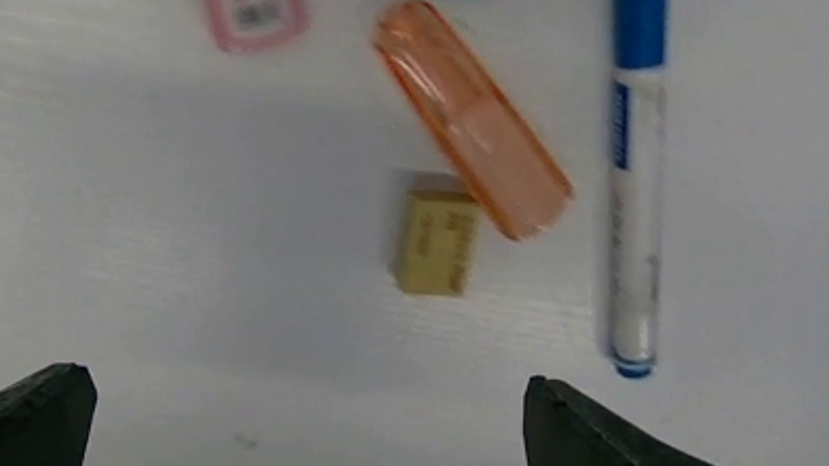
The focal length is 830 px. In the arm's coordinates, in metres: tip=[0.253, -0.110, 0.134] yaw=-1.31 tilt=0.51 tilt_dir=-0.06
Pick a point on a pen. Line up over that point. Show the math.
Pen: pixel (633, 163)
Spot straight below the gripper: (249, 198)
Offset right in the picture ≈ 0.123 m
Offset up in the picture ≈ 0.010 m
Picture right, in the arm's axes = (cos(yaw), sin(yaw)) = (cos(-1.31), sin(-1.31)) = (0.258, -0.966)
Picture up, in the arm's axes = (-sin(yaw), cos(yaw)) = (0.966, 0.258)
Move = offset right × picture right + offset up × picture up = 0.123 × (0.258, -0.966) + 0.010 × (0.966, 0.258) = (0.041, -0.116) m
New position = tip + move = (0.253, -0.110) + (0.041, -0.116) = (0.294, -0.226) m
Distance to move = √(0.041² + (-0.116)²) = 0.123 m
Lined up before the move (within 0.02 m)? 0.123 ≥ 0.02, so no
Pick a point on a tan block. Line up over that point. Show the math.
Tan block: pixel (437, 235)
Spot straight below the gripper: (249, 198)
Offset right in the picture ≈ 0.059 m
Offset up in the picture ≈ -0.012 m
Picture right, in the arm's axes = (cos(yaw), sin(yaw)) = (cos(-1.31), sin(-1.31)) = (0.258, -0.966)
Picture up, in the arm's axes = (-sin(yaw), cos(yaw)) = (0.966, 0.258)
Move = offset right × picture right + offset up × picture up = 0.059 × (0.258, -0.966) + (-0.012) × (0.966, 0.258) = (0.004, -0.060) m
New position = tip + move = (0.253, -0.110) + (0.004, -0.060) = (0.257, -0.170) m
Distance to move = √(0.004² + (-0.060)²) = 0.060 m
Lined up before the move (within 0.02 m)? 0.060 ≥ 0.02, so no
